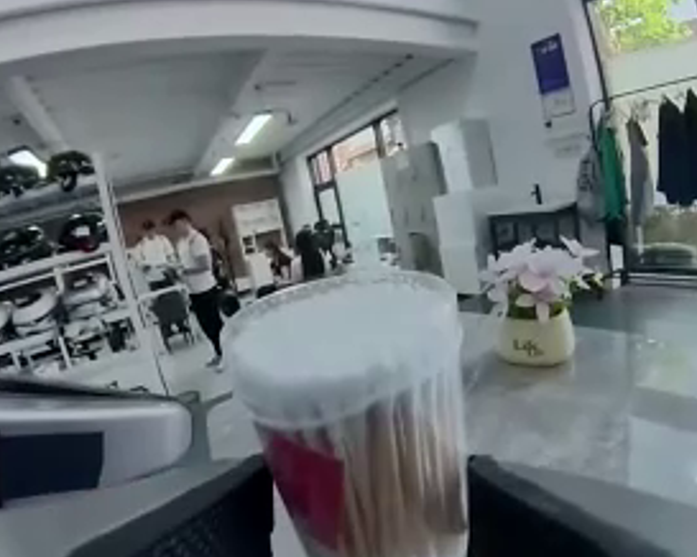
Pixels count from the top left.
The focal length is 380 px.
**Question:** Does the point at x=210, y=80 appear closer to the camera than the cotton swab container at pixel x=353, y=427 in this picture? Reply YES or NO.
**Answer:** NO.

**Question:** Find the distance between the point at x=496, y=180 and the camera. Roughly is fine.
**Answer:** Around 3.5 metres.

**Question:** Please tell me the depth of the point at x=322, y=210 as seen from the camera. Roughly is fine.
**Answer:** Around 5.7 metres.

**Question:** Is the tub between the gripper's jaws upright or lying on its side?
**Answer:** It is upright.

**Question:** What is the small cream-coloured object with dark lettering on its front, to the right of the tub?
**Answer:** It is a flower pot.

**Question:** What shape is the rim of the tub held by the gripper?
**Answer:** The rim is round.

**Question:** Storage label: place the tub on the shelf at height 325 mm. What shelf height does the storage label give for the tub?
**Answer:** The label gives a shelf height of 325 mm.

